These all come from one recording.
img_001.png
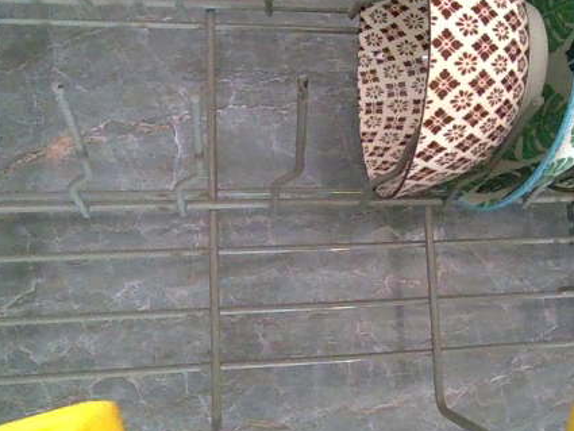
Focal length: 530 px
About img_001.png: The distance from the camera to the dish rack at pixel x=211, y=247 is 259 millimeters.
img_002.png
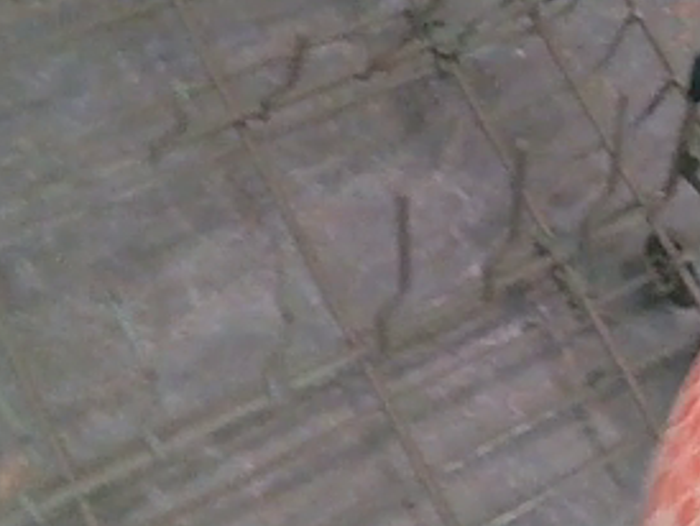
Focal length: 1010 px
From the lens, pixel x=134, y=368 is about 402 millimeters away.
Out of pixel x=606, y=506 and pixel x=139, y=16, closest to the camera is pixel x=606, y=506.
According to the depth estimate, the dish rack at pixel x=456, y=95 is 451 millimeters from the camera.
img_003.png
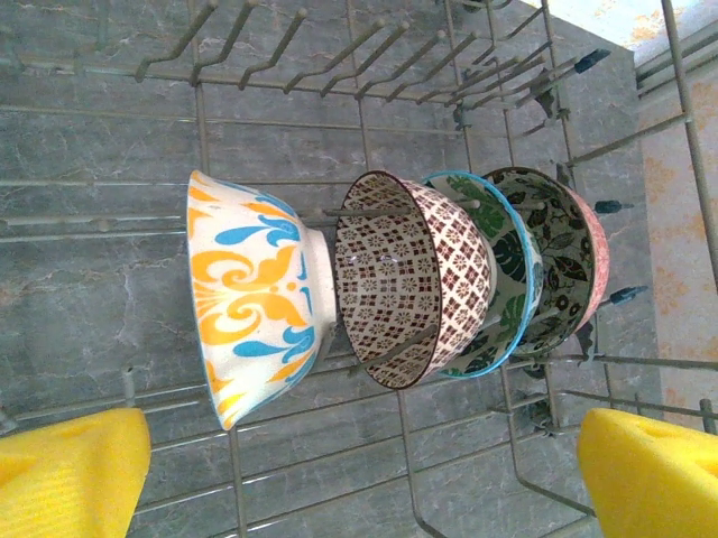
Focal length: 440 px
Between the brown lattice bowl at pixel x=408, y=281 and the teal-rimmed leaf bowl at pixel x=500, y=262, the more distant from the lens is the brown lattice bowl.
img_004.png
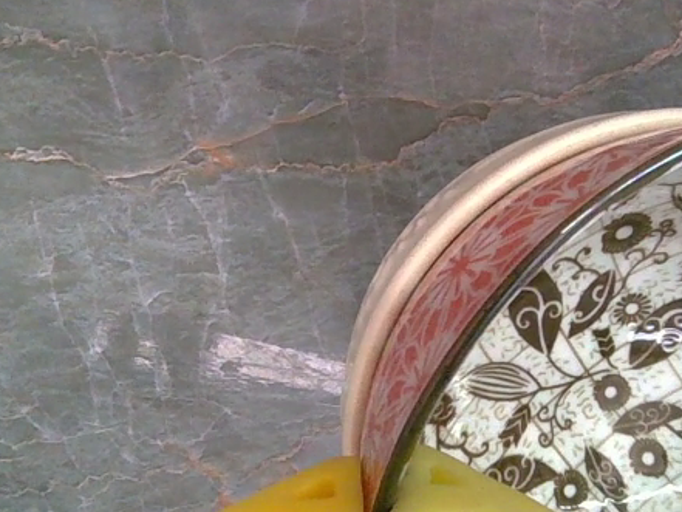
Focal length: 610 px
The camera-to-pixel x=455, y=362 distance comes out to 67 millimeters.
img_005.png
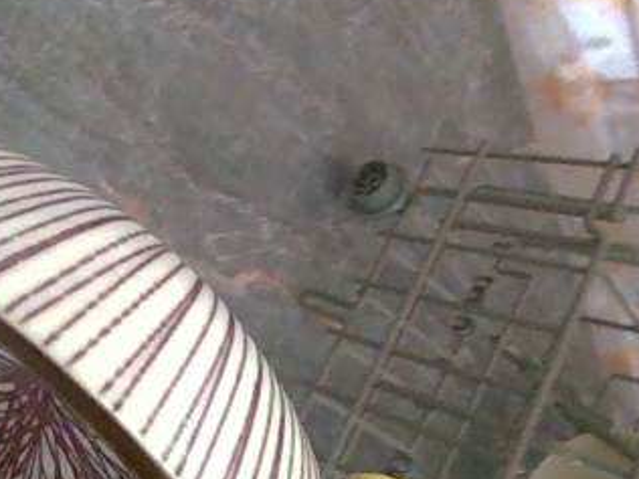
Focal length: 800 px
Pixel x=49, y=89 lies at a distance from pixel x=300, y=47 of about 143 millimeters.
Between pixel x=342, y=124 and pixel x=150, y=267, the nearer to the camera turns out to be pixel x=150, y=267.
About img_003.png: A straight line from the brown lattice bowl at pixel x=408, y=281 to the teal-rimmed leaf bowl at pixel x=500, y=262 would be 66 millimeters long.
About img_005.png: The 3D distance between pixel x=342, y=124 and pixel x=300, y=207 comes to 55 millimeters.
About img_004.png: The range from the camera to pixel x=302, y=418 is 174 millimeters.
